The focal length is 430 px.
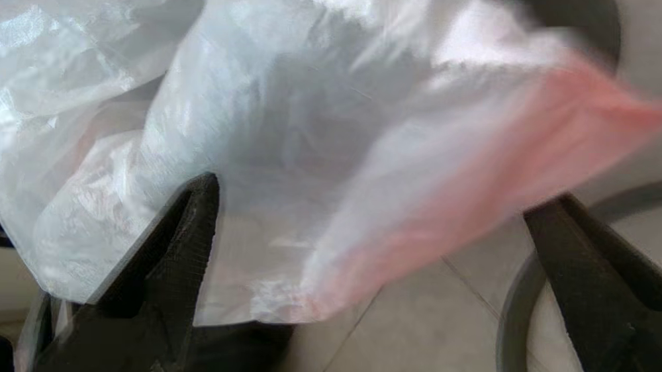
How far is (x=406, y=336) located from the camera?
389 millimetres

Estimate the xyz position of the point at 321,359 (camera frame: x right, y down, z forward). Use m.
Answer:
(-0.011, 0.201, 0.482)

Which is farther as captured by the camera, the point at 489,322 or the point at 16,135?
the point at 489,322

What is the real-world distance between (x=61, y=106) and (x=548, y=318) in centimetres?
31.9

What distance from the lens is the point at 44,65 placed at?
18.5 cm

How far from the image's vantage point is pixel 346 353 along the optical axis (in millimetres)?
449

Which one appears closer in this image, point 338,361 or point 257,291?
point 257,291

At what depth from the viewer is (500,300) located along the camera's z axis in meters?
0.322

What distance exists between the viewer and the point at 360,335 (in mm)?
435

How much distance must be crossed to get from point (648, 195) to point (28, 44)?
33.8 centimetres

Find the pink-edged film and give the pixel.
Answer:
[441,181]

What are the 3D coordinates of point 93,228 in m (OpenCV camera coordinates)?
(-0.097, 0.017, 0.172)

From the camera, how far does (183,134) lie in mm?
129

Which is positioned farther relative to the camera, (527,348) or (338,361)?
(338,361)

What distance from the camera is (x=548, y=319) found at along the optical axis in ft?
0.964

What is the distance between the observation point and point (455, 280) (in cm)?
35.4

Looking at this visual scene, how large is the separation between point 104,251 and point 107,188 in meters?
0.029
